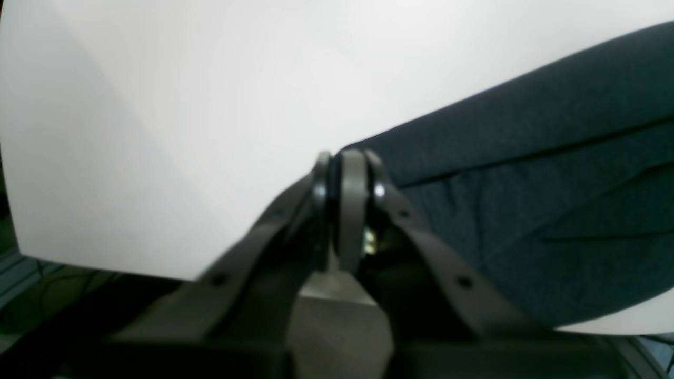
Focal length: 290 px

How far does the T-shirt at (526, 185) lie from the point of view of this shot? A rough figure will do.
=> Roughly 17 cm.
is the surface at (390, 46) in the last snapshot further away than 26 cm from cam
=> no
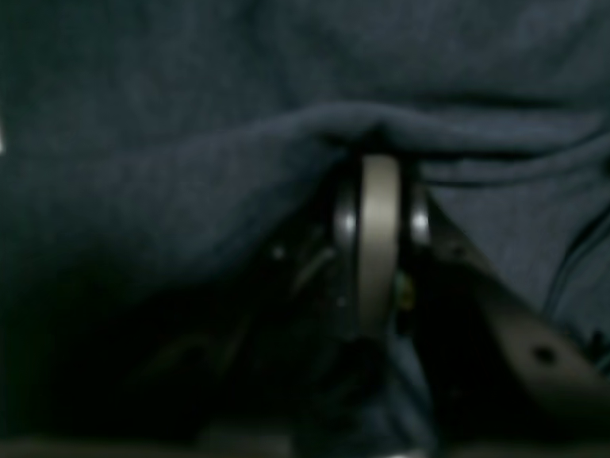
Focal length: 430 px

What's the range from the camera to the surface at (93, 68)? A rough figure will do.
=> 9 cm or so.
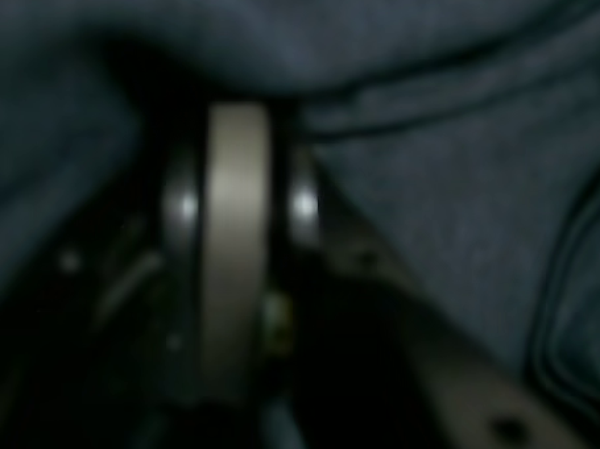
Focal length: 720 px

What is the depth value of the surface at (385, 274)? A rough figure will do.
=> It's about 9 cm away.
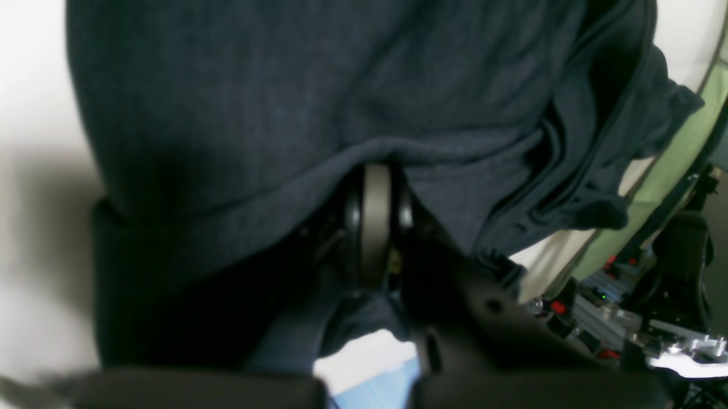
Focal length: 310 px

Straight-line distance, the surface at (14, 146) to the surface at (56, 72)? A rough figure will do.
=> Best guess: 2 cm.
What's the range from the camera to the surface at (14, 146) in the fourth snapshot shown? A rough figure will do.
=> Around 7 cm.
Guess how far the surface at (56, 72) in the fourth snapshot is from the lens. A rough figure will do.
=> Looks like 7 cm.
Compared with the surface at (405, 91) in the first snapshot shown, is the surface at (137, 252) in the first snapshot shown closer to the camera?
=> no
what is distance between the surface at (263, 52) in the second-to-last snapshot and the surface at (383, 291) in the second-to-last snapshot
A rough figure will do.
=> Roughly 4 cm.
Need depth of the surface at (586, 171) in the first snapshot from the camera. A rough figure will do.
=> 16 cm, roughly.
